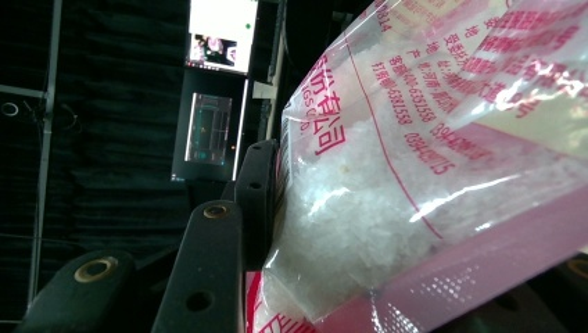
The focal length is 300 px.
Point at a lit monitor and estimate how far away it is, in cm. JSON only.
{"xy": [223, 33], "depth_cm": 168.7}
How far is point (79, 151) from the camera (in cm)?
202.7
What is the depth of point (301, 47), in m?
1.10
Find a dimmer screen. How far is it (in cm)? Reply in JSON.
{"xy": [207, 128], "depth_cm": 174.4}
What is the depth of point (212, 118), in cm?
173.8
